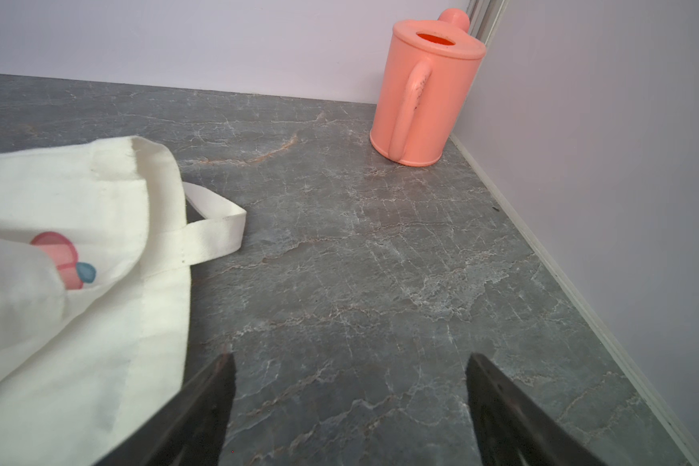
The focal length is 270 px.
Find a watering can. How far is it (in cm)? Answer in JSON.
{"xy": [424, 96], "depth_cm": 27.1}
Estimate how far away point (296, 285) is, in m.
0.19
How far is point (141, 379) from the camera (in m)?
0.14
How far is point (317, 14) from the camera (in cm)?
36.4
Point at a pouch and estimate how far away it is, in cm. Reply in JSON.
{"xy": [86, 235], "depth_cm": 15.3}
